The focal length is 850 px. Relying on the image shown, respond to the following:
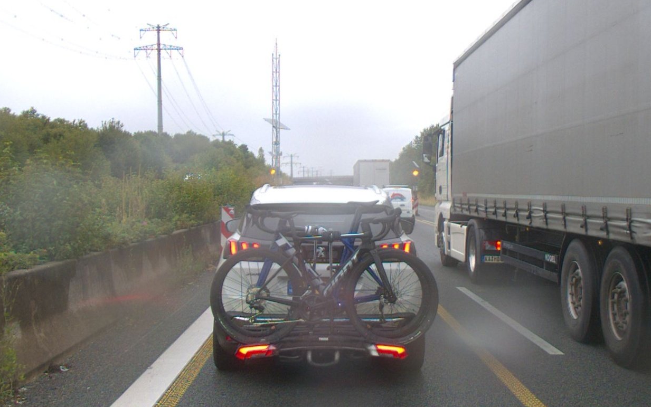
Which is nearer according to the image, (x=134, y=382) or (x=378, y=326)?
(x=378, y=326)

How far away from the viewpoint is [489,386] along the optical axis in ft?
22.3

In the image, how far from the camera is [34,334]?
7.29m

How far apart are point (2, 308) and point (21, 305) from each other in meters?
0.50

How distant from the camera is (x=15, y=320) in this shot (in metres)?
6.60

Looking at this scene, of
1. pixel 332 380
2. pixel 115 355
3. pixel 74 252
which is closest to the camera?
pixel 332 380

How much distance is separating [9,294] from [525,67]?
23.4ft

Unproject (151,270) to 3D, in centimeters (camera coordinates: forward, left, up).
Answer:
(1228, 250, -91)

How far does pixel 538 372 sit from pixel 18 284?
445 cm

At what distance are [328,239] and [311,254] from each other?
55 cm

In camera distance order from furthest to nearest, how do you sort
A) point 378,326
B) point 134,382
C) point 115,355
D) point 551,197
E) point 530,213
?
point 530,213, point 551,197, point 115,355, point 134,382, point 378,326

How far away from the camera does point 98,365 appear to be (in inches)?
302

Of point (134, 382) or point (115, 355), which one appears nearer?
point (134, 382)

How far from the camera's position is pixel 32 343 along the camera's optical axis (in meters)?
7.25

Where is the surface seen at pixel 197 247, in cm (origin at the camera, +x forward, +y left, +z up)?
(1662, 249, -82)

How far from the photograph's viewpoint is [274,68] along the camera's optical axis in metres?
65.1

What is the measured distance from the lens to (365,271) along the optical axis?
613 centimetres

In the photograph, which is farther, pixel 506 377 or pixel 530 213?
pixel 530 213

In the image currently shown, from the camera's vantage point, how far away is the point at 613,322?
8200 millimetres

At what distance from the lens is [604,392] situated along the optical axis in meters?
6.57

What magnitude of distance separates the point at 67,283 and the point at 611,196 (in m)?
5.26

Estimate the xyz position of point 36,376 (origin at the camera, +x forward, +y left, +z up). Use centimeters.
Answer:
(704, 236, -134)

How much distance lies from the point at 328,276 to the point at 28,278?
2.62m
